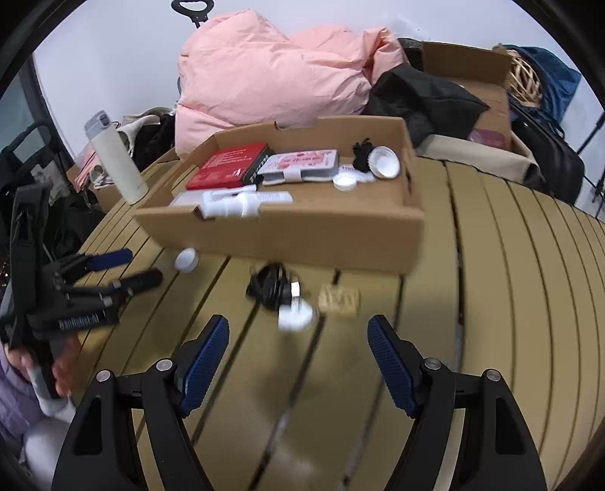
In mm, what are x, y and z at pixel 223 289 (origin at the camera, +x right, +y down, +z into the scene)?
(-74, 32, 217)

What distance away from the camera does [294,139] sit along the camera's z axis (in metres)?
0.320

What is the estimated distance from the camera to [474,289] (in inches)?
6.40

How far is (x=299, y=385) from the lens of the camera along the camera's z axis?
0.494 ft

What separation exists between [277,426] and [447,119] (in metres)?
0.434

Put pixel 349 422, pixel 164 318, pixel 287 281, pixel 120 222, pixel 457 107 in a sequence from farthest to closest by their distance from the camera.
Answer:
pixel 120 222
pixel 457 107
pixel 164 318
pixel 287 281
pixel 349 422

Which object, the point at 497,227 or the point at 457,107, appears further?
the point at 457,107

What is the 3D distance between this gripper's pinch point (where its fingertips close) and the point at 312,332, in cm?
5.2

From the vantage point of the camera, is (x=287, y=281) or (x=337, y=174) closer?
(x=287, y=281)

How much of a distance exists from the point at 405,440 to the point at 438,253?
16.6 cm

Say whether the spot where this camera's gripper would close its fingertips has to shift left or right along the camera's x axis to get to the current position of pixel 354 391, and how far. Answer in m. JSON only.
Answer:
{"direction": "right", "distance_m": 0.038}

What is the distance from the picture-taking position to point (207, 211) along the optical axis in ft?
0.647

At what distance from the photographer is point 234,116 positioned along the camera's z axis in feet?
1.081

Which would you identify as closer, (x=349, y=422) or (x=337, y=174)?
(x=349, y=422)

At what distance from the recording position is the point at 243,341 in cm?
18.1

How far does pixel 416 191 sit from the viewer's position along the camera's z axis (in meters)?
0.166

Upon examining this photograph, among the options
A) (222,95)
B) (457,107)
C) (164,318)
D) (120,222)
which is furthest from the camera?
(120,222)

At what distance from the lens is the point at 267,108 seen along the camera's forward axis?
0.309 meters

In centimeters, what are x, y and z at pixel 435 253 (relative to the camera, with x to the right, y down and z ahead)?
(13.1, -0.3, 19.6)

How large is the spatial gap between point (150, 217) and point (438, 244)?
1.016ft

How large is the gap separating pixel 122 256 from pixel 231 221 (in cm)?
14.7

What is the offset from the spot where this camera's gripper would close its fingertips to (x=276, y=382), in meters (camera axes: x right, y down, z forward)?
(-0.018, 0.057, 0.025)

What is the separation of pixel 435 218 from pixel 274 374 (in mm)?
223

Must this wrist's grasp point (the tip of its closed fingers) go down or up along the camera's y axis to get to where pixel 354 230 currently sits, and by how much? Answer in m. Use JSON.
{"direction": "up", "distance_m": 0.055}

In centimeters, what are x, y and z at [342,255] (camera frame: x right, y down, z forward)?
(3.5, -0.1, 18.7)

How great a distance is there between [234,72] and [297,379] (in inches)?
16.99

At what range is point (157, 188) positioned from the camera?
0.872 feet
